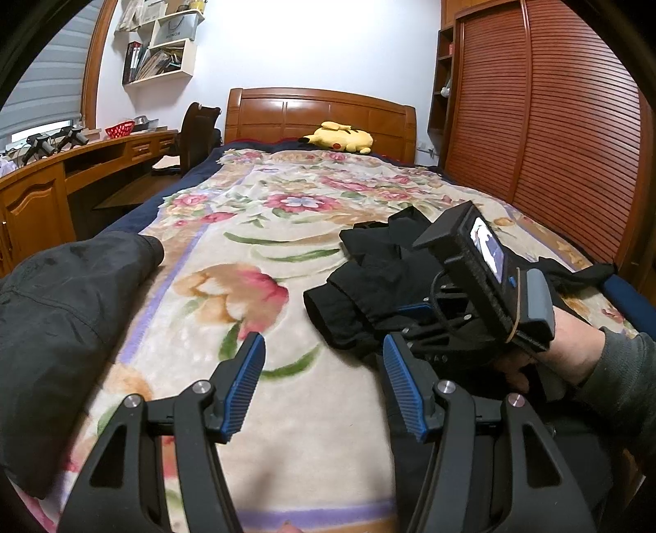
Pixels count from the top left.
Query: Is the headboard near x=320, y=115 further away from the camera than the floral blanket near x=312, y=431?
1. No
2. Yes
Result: 2
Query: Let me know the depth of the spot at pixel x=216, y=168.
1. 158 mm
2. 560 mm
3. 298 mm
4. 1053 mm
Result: 4
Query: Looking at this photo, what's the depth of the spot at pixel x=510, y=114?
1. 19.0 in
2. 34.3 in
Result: 2
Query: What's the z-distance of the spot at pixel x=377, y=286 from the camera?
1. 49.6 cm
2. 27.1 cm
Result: 2
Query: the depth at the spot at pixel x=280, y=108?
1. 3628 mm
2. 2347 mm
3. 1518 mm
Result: 3
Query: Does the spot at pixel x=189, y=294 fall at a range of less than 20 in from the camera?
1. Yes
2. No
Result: 1
